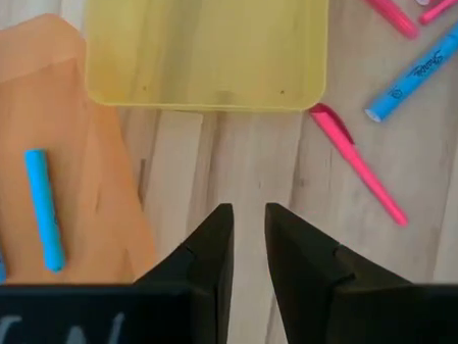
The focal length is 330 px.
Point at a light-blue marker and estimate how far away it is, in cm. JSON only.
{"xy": [36, 155], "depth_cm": 31.5}
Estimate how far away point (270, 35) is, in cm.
31.0
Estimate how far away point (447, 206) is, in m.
0.30
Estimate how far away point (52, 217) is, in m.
0.32
